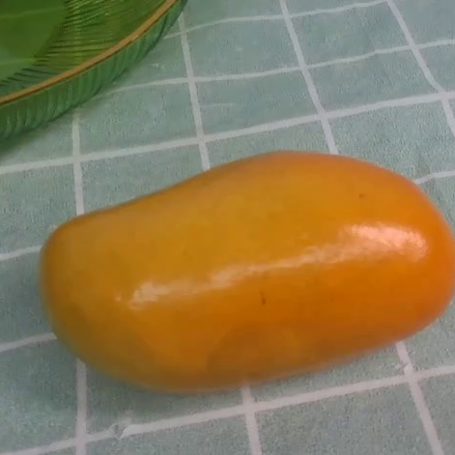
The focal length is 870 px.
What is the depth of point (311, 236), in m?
0.230
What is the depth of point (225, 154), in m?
0.332
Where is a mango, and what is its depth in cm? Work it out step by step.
Pixel: (224, 284)
Edge pixels: (52, 329), (443, 217)
Size in the image = √((443 − 52)² + (329 − 217)²) = 407 px
True size ≈ 11.2 cm
Distance = focal length × true size / size in the image = 870 × 11.2 / 407 = 23.9 cm
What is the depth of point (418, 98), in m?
0.346
